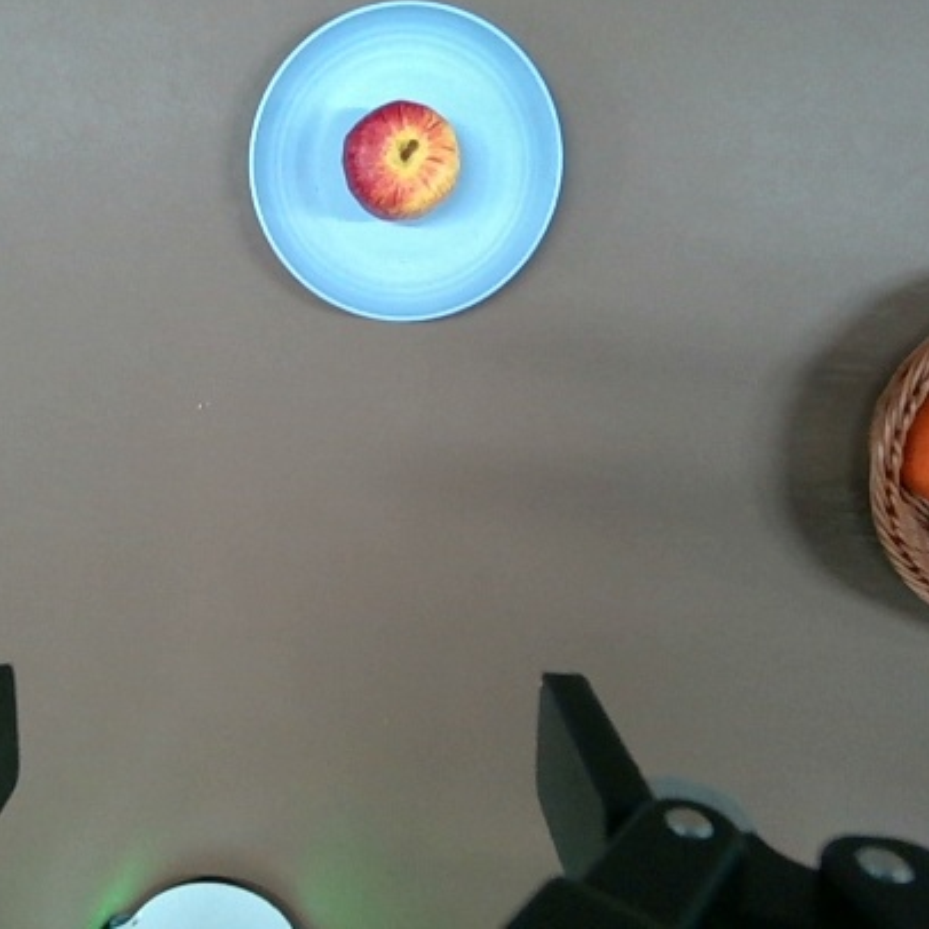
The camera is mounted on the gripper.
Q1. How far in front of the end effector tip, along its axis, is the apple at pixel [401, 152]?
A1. 14.4 inches

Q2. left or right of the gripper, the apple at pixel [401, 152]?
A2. right

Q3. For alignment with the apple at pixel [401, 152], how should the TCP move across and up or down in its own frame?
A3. right: 1.9 inches and up: 6.6 inches

